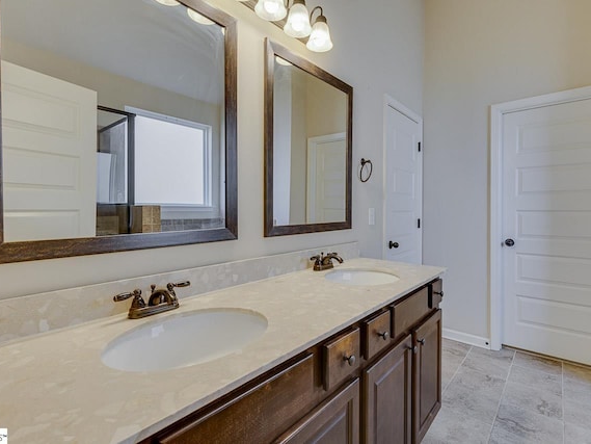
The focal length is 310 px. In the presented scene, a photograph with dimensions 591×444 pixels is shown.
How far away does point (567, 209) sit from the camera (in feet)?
7.66

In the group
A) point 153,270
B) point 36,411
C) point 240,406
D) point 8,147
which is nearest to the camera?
point 36,411

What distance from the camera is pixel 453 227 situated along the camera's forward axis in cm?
281

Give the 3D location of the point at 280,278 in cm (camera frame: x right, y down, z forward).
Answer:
(-7, 26, 142)

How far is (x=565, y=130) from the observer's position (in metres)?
2.34

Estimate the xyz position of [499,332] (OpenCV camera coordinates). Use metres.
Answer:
(1.72, 0.93, 2.61)

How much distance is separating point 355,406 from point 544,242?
2345 millimetres

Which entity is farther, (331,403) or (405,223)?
(405,223)

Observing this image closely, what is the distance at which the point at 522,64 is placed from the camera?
8.15 ft

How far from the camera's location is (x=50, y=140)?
827mm

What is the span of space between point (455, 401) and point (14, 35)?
2598mm

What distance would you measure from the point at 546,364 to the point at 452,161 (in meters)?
1.76

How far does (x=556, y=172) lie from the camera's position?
7.76 ft

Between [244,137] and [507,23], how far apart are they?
8.60 feet

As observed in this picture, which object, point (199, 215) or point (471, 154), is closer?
point (199, 215)

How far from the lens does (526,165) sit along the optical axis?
249 cm

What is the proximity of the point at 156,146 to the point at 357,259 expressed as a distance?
4.49 feet

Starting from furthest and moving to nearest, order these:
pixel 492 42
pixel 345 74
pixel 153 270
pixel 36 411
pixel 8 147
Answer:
pixel 492 42 > pixel 345 74 > pixel 153 270 > pixel 8 147 > pixel 36 411

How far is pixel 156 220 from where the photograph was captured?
1.05 metres

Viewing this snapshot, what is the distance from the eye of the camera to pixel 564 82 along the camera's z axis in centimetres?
232

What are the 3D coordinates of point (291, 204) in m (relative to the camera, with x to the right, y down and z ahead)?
(-0.02, -0.09, 1.58)

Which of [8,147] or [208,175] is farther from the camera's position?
[208,175]

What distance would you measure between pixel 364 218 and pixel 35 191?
1.78 meters
